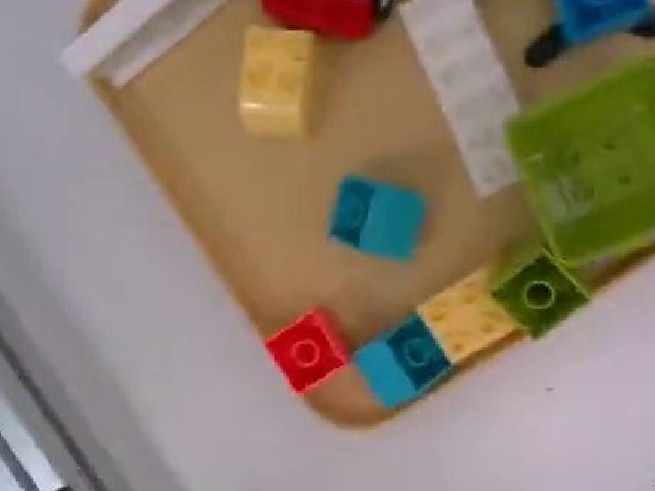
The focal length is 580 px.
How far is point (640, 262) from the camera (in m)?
0.262
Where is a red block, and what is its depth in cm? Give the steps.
Pixel: (310, 350)
Endpoints: (281, 368), (339, 331)
Apparent size = √((339 − 281)² + (368 − 331)²) = 69 px
True size ≈ 3.4 cm
Distance = focal length × true size ÷ apparent size = 580 × 3.4 ÷ 69 = 28.6 cm
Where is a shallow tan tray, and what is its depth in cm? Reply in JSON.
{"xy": [253, 198], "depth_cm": 30.4}
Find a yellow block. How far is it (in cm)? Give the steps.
Pixel: (280, 55)
Endpoints: (272, 135), (281, 30)
Apparent size = √((281 − 272)² + (135 − 30)²) = 105 px
True size ≈ 4.8 cm
Distance = focal length × true size ÷ apparent size = 580 × 4.8 ÷ 105 = 26.5 cm
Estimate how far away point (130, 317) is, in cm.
33.1
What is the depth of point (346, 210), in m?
0.279
